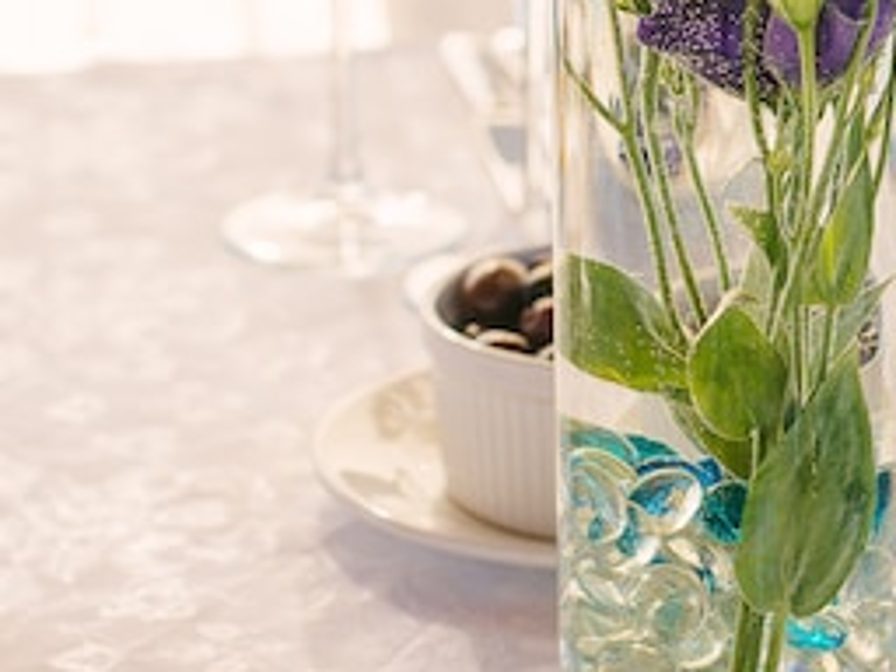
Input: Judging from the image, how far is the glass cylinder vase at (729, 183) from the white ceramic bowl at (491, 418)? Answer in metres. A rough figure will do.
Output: 0.2 m.
